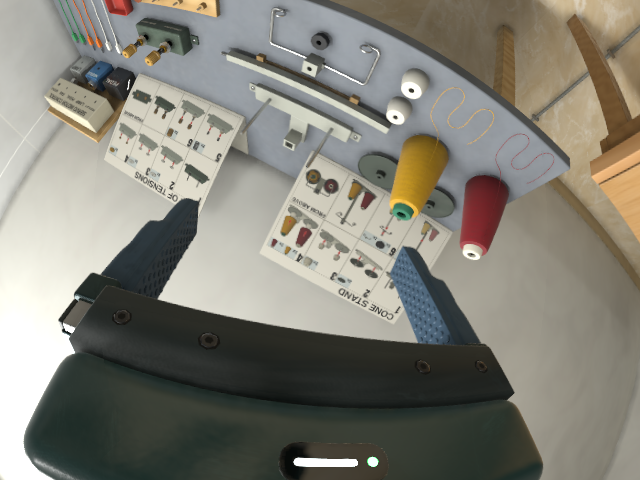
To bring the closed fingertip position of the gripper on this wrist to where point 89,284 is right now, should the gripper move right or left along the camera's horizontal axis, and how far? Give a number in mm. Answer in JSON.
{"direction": "left", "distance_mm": 57}

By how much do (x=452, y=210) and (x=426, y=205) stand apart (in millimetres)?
63

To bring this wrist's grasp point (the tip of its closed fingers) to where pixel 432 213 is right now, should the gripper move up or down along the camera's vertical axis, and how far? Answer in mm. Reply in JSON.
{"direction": "up", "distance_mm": 65}

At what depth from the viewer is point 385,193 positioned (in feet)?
2.30

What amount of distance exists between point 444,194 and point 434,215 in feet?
0.33

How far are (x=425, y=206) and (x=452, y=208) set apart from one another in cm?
6.4

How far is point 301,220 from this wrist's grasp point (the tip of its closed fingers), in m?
0.58

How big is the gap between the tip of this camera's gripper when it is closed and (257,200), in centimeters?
73.6

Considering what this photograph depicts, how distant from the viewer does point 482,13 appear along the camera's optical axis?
73.2cm

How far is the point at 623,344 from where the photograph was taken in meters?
1.03

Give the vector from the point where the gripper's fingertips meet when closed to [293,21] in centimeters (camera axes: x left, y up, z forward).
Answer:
(3.3, 35.4, 22.4)

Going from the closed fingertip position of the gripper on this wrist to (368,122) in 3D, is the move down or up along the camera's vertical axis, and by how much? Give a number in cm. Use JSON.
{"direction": "up", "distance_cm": 21.1}

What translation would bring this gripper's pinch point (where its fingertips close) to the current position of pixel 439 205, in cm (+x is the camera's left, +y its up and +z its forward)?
(-28.6, 7.9, 47.6)

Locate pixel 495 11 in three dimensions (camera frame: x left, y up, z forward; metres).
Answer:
(-0.650, 0.846, 0.694)

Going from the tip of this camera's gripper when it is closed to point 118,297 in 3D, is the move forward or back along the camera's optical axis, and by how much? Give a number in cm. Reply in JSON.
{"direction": "back", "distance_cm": 9.7}

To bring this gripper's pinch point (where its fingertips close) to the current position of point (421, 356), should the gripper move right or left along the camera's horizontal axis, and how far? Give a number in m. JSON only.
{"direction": "right", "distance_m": 0.036}

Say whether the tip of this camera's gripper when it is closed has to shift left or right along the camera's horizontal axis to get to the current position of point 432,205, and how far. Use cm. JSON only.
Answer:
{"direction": "right", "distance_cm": 26.6}

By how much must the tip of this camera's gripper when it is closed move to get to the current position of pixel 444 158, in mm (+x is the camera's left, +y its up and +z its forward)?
(-235, 147, 324)

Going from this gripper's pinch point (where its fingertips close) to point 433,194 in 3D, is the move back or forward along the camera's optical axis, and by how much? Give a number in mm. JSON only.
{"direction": "forward", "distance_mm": 452}

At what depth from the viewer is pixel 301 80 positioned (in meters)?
0.48
